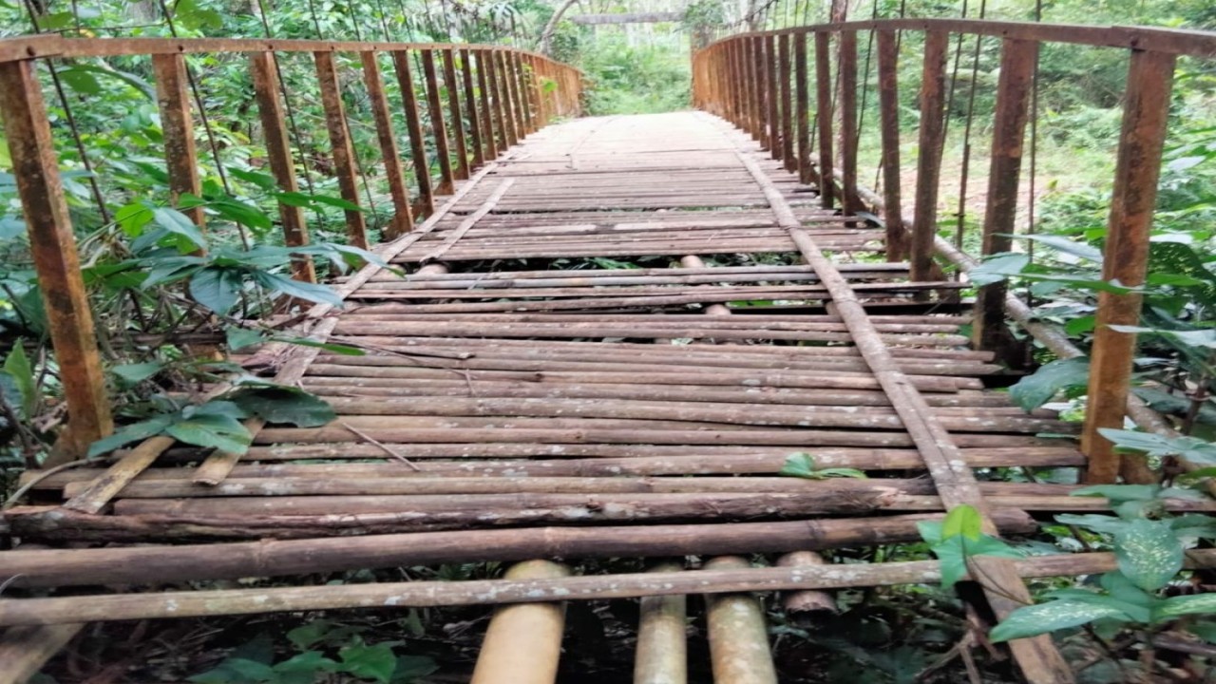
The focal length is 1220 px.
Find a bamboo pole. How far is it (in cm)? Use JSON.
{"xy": [737, 632], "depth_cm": 194.9}
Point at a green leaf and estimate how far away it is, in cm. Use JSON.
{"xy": [1052, 618], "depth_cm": 176.6}
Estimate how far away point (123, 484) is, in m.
2.392
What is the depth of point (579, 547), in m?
2.148
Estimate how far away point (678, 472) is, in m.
2.435
